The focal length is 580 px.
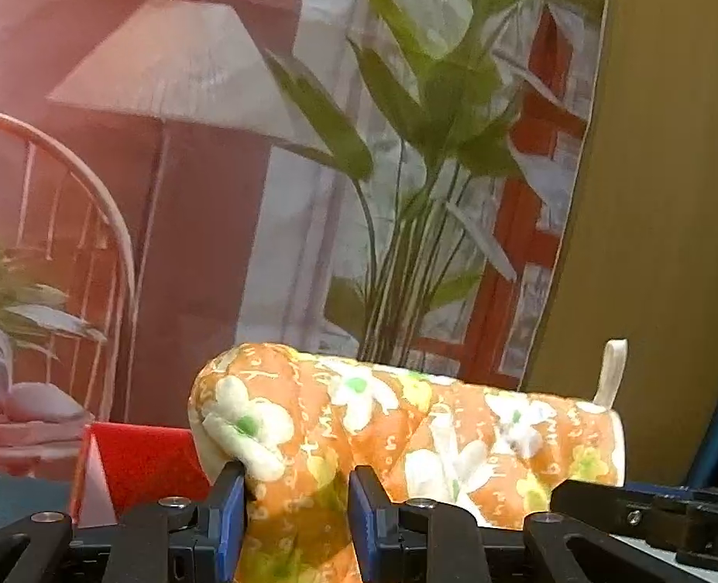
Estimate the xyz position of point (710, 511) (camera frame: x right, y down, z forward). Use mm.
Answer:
(113, 65, 148)

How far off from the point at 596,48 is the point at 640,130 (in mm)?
117

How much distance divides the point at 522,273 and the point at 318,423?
0.598m

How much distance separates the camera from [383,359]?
2.213ft

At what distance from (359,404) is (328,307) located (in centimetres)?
46.9

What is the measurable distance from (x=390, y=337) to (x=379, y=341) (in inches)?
0.56

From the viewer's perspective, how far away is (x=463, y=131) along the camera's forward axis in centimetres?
62.6

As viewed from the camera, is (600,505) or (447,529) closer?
(447,529)

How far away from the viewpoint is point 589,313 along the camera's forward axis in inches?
28.51

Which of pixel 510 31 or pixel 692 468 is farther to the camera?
pixel 692 468

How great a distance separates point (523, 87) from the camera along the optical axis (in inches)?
25.04

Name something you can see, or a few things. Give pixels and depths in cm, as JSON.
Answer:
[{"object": "orange floral oven mitt", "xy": [384, 437], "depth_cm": 16.5}]

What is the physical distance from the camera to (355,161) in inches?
23.39

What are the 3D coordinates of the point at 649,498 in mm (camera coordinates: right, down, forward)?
(103, 69, 175)

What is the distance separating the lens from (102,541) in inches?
3.35

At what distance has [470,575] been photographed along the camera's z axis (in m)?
0.075

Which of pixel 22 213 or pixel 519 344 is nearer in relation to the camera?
pixel 22 213

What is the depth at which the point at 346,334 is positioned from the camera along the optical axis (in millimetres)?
649
